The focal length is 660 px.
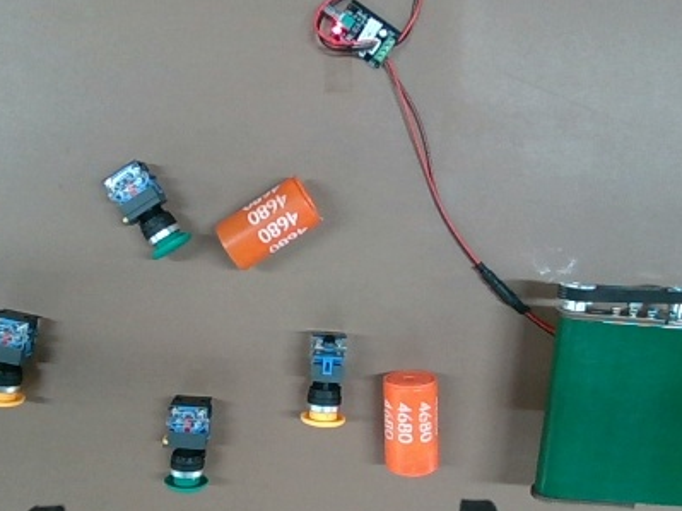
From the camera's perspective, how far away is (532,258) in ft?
1.927

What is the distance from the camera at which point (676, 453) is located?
540 millimetres

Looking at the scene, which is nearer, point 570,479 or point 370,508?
point 570,479

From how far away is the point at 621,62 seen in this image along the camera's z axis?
0.570m

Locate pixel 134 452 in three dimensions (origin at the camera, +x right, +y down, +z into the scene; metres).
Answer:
(-0.188, 0.179, 0.589)

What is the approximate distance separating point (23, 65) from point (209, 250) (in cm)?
21.7

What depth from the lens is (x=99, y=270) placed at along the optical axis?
0.566 m

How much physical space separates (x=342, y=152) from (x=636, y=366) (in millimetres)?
293

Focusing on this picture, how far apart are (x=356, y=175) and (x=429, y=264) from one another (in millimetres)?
101

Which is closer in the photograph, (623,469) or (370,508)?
(623,469)

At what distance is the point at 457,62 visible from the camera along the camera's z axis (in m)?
0.562

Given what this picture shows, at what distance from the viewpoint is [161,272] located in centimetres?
57.0

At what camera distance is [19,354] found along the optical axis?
0.543m

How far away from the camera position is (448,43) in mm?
559

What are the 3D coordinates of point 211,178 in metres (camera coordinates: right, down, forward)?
(-0.111, -0.066, 0.563)

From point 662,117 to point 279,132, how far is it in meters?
0.327

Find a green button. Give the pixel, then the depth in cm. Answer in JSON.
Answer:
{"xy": [188, 441], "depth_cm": 56.0}

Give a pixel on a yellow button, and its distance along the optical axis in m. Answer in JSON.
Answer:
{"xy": [325, 381], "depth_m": 0.554}
